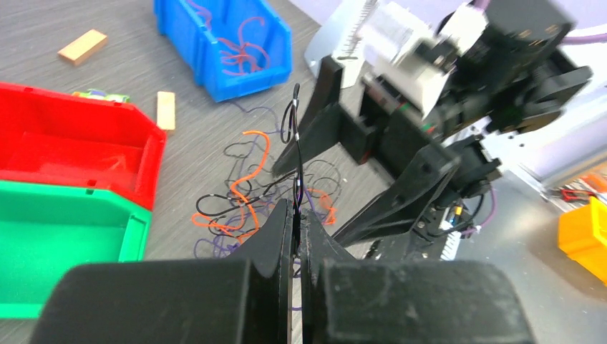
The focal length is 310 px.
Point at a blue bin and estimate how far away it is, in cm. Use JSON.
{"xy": [182, 17], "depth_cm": 48.9}
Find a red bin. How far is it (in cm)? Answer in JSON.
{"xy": [83, 142], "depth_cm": 41.4}
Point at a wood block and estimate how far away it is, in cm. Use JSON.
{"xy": [79, 50], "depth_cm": 47.4}
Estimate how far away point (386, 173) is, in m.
0.294
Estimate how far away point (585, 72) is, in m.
0.281
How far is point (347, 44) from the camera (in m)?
0.603
